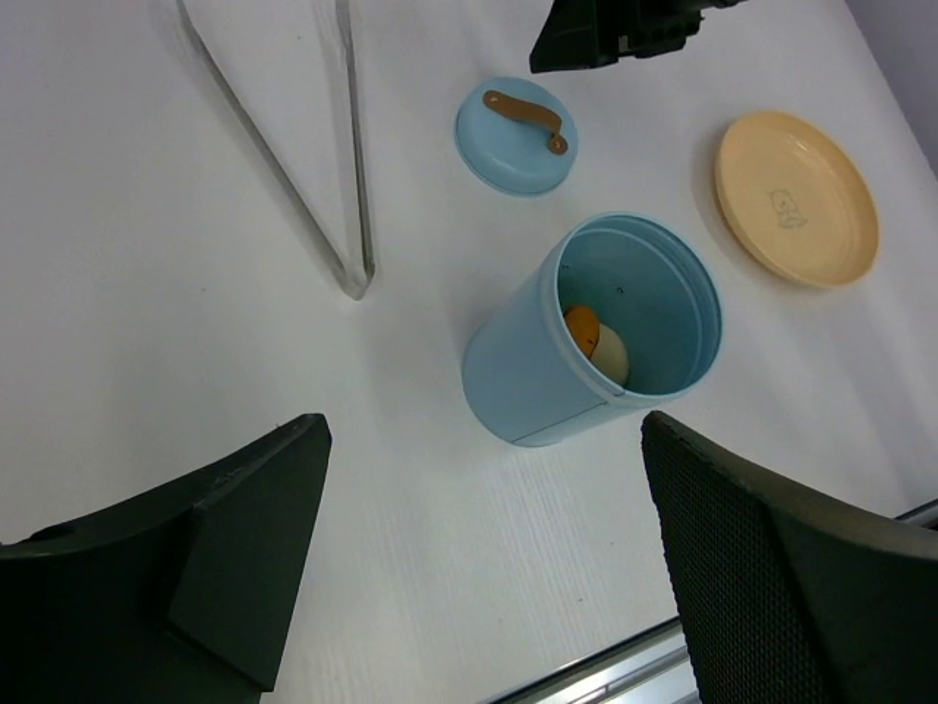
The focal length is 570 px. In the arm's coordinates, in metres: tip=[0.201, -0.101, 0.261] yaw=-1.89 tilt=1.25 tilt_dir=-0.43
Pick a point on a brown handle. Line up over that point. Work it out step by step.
Brown handle: at (513, 109)
Spot straight below the gripper: (364, 511)
Gap right in the picture ≈ 0.093 m
Gap up in the picture ≈ 0.321 m
Picture right, in the arm's axes = (cos(yaw), sin(yaw)) = (cos(-1.89), sin(-1.89)) = (-0.314, -0.949)
Picture up, in the arm's axes = (-sin(yaw), cos(yaw)) = (0.949, -0.314)
Move = gap right × picture right + gap up × picture up = 0.093 × (-0.314, -0.949) + 0.321 × (0.949, -0.314) = (0.275, -0.189) m
Goal = tip + move = (0.201, -0.101) + (0.275, -0.189) = (0.476, -0.290) m
Distance to move = √(0.275² + (-0.189)²) = 0.334 m
Lined up already (within 0.02 m)? 0.334 ≥ 0.02, so no
